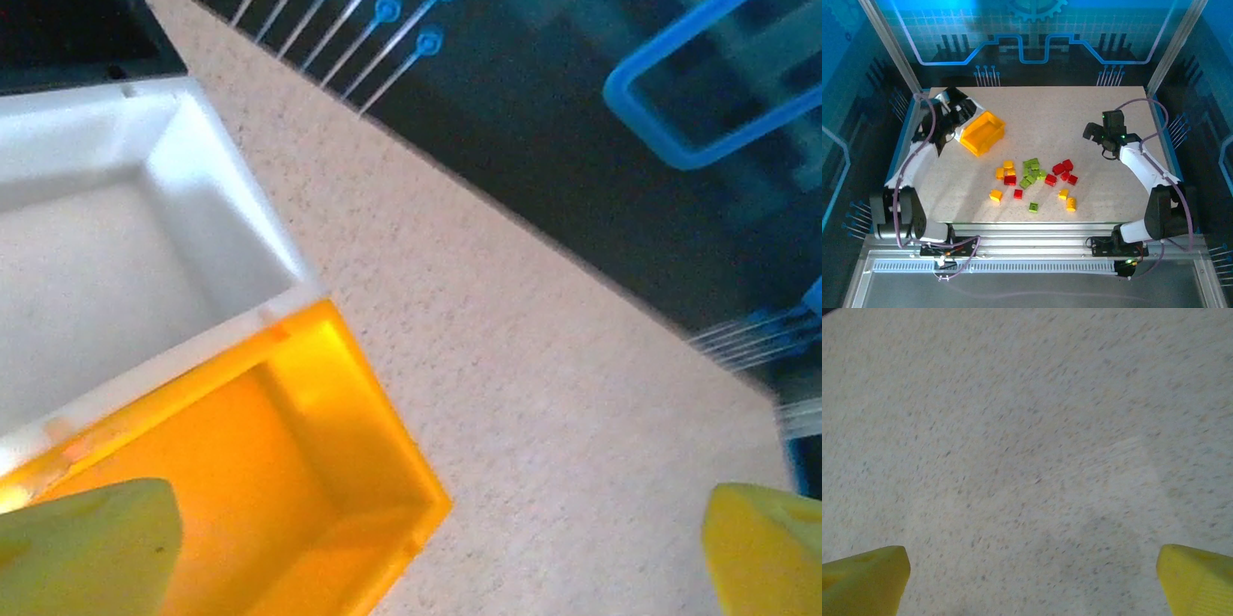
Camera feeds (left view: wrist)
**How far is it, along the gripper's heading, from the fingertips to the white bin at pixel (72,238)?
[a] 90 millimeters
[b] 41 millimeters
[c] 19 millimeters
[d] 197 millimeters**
d

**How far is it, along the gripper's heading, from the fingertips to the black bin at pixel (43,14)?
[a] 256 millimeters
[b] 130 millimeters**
a

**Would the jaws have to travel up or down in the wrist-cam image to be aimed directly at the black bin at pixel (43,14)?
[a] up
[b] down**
a

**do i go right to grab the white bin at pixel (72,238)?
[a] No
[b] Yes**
a

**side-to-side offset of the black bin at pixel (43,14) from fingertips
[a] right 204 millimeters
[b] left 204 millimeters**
b

